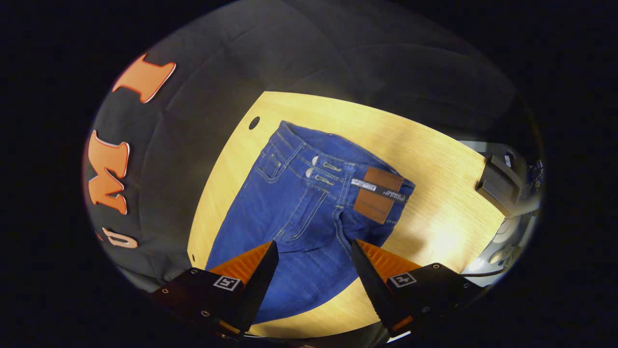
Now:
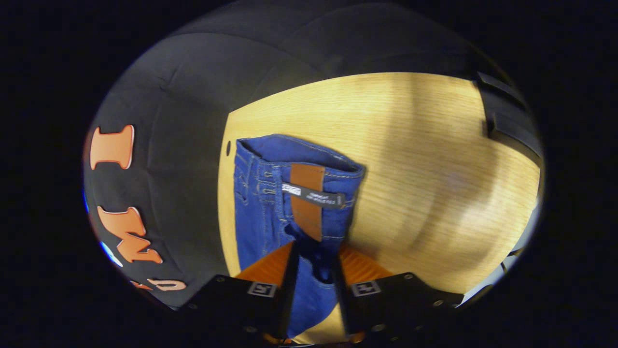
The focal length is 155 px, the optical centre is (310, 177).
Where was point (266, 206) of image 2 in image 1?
[309, 190]
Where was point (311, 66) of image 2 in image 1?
[356, 81]
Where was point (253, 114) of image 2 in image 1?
[305, 104]
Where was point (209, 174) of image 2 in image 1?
[217, 140]
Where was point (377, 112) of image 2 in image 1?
[423, 151]
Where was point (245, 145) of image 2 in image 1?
[292, 130]
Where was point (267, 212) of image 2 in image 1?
[307, 196]
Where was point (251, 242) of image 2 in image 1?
[259, 218]
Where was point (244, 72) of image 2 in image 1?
[300, 61]
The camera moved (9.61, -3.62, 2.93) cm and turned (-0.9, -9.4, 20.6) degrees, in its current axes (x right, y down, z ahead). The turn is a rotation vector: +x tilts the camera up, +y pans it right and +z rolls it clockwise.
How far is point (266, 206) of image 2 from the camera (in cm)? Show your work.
Match in image 1: (309, 190)
Lens distortion: small
Corrected for the turn = (309, 190) rotated by (0.9, 9.4, -20.6) degrees = (338, 183)
Disparity in x = 338 - 266 = 72 px
Pixels from centre = 338 - 310 = 28 px
Depth = (focal length × move right - pixels from centre × move ahead) / disparity = (155 × 9.61 - 28 × 2.93) / 72 = (1489.55 - 82.04) / 72 = 1407.51 / 72 = 19.5 cm
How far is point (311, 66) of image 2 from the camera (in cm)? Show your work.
Match in image 1: (356, 81)
Lens distortion: too large to triangulate
Depth ≈ 45.0 cm
